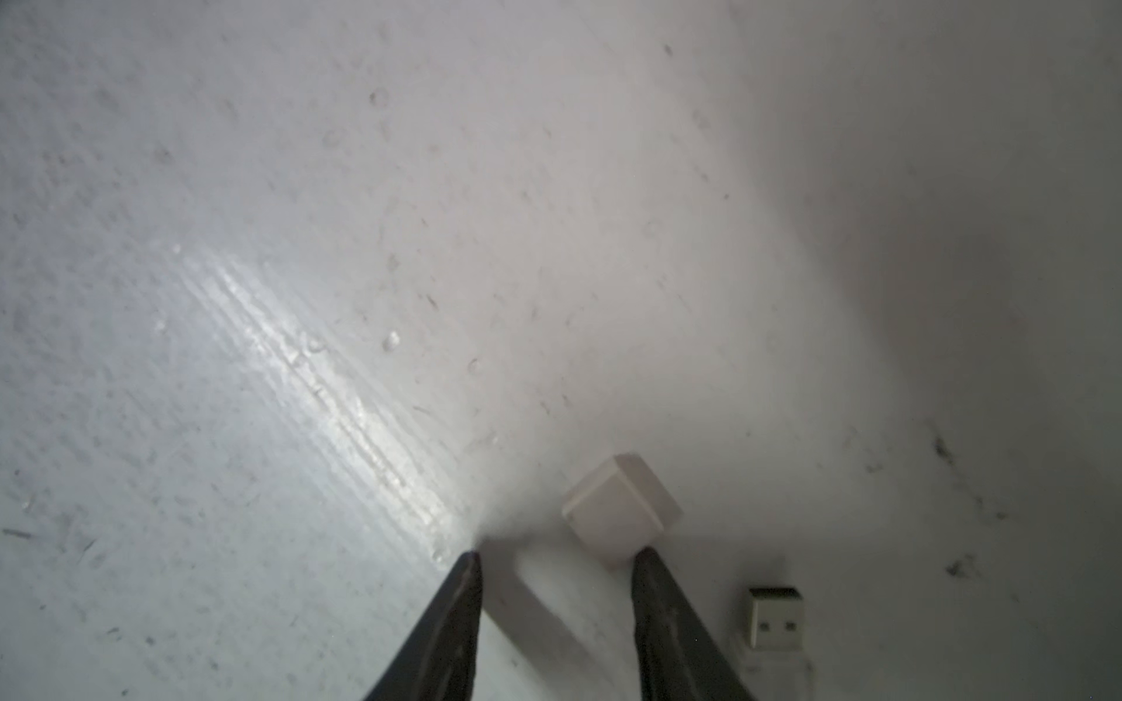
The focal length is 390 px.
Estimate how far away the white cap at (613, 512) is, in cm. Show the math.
True size ≈ 2.3 cm
Edge pixels: (578, 539), (658, 479)
Size in pixels = √((658 - 578)² + (539 - 479)²) = 100 px
Distance from the camera = focal length · true size / size in pixels = 390 · 2.3 / 100 = 9.0 cm
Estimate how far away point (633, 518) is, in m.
0.092
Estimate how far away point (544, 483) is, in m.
0.094
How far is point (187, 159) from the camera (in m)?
0.084
